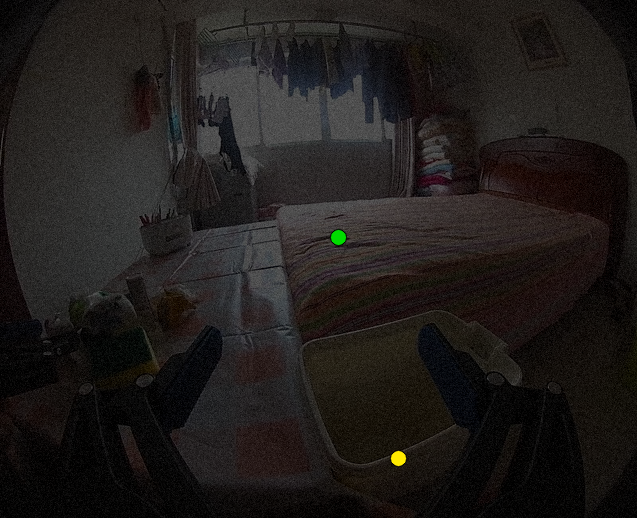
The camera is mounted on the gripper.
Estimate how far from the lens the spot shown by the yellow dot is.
124 millimeters
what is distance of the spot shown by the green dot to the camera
727 millimeters
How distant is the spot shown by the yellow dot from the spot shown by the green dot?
639 millimeters
